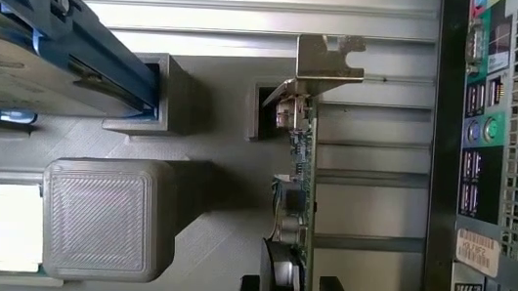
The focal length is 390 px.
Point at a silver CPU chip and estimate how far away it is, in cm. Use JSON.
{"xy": [7, 225], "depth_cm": 21.5}
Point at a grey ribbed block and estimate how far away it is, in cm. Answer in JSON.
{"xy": [107, 219], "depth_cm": 8.6}
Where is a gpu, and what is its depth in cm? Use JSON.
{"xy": [307, 185], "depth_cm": 15.2}
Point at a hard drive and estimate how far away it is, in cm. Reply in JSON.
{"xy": [15, 48], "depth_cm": 9.8}
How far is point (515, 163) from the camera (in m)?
0.167
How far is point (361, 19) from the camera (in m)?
0.229
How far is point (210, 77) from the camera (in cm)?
22.5
